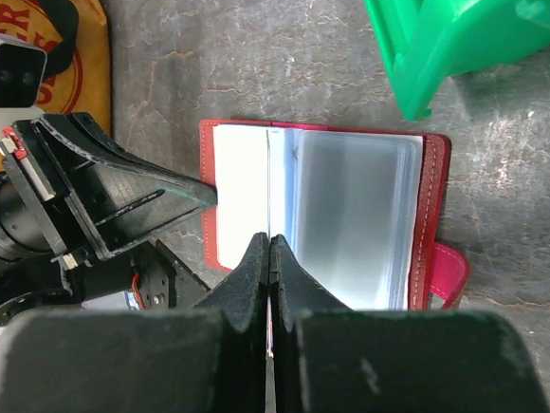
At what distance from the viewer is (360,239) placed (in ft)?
0.571

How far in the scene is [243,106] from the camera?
23.8cm

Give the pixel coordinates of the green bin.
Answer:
(466, 37)

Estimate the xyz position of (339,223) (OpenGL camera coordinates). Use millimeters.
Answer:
(31, -8, -183)

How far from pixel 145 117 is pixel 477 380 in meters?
0.379

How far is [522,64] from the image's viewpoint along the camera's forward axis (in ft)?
0.387

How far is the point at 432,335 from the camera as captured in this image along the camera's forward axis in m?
0.033

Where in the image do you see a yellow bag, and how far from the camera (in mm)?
(77, 56), 385 mm

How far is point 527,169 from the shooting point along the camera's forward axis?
12.2 cm

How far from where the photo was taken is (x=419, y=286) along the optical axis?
15.5cm

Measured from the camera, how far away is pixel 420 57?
81 millimetres

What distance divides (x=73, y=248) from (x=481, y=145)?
23.1cm

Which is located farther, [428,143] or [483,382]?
[428,143]

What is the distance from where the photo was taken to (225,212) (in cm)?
24.9

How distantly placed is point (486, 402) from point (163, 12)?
0.346 meters

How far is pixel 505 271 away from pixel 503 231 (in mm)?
14

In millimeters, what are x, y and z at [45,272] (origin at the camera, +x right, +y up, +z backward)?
(-209, -60, -337)

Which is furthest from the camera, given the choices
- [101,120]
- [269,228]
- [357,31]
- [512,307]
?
[101,120]

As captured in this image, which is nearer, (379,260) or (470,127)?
(470,127)
